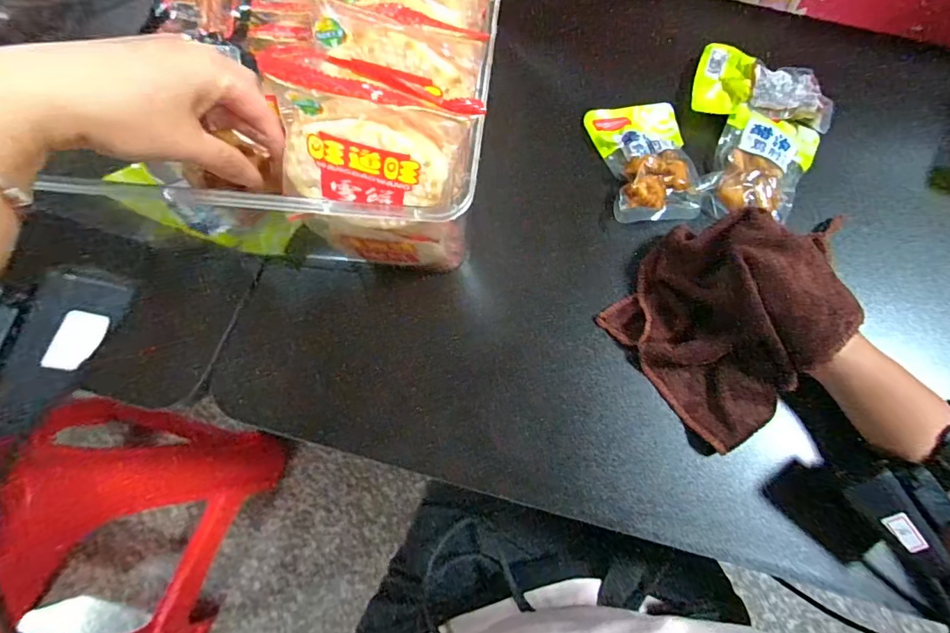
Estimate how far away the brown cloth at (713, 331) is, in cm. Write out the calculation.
Edges: (659, 392), (836, 219)
Real span ≈ 17.4 cm
Span in pixels = √((836 - 659)² + (392 - 219)²) = 248 px
Focal length ≈ 490 px
Distance from the camera = focal length × real span / span in pixels = 490 × 17.4 / 248 = 34.4 cm
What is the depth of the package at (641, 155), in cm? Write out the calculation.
Edges: (625, 106), (665, 221)
Real span ≈ 10.4 cm
Span in pixels = √((665 - 625)² + (221 - 106)²) = 122 px
Distance from the camera = focal length × real span / span in pixels = 490 × 10.4 / 122 = 41.8 cm
